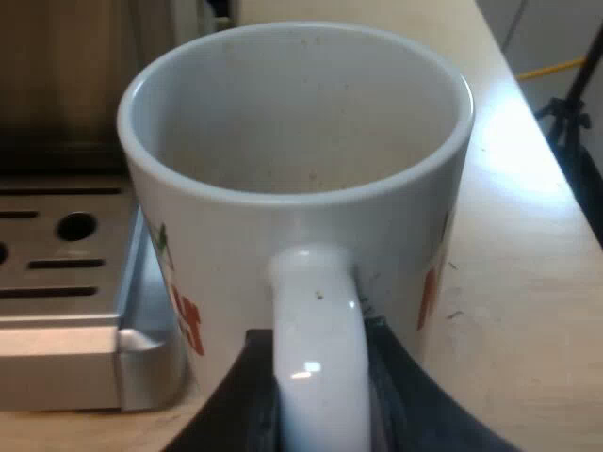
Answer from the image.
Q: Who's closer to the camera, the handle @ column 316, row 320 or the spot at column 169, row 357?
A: the handle @ column 316, row 320
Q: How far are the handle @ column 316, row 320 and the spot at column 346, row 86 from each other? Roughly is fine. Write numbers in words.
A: nine centimetres
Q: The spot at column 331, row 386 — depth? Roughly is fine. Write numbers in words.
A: nine centimetres
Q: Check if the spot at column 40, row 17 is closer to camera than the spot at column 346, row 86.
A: no
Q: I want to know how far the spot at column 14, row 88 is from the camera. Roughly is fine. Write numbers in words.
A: twenty-nine centimetres
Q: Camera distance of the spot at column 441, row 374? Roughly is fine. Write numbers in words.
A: thirty-one centimetres
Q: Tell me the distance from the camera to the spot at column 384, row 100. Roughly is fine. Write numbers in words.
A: sixteen centimetres
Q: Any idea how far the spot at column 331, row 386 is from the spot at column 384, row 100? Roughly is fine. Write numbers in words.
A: ten centimetres
